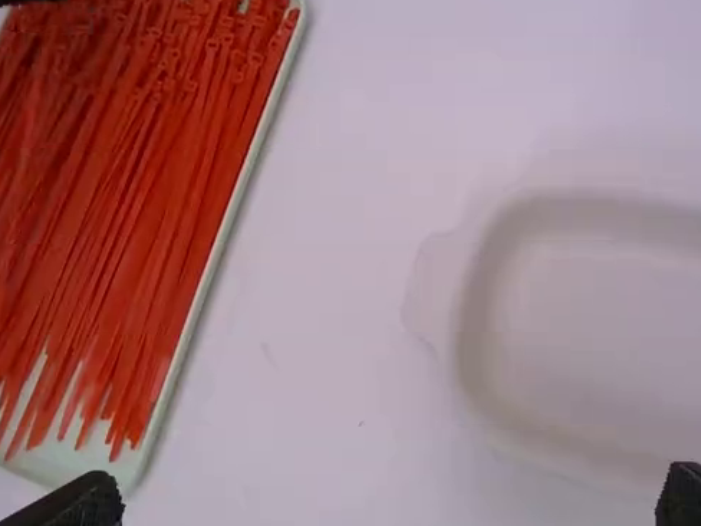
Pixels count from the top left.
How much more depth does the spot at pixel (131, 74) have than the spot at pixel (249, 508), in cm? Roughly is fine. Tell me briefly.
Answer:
Something like 10 centimeters.
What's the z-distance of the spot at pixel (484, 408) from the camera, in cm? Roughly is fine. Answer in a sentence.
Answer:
It's 28 centimeters away.
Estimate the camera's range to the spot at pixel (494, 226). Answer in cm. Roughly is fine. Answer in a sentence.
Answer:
I'd estimate 29 centimeters.
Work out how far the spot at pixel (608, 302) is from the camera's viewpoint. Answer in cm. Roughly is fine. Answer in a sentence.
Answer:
That's 30 centimeters.
